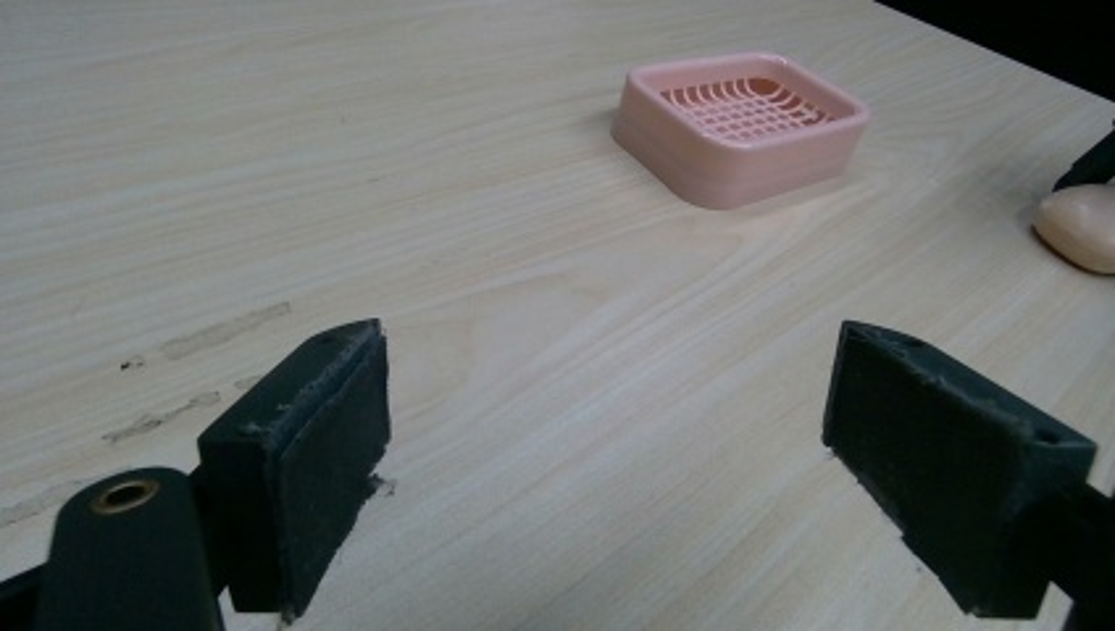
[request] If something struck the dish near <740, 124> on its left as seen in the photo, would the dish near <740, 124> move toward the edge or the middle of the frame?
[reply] the edge
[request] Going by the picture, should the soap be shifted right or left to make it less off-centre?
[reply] left
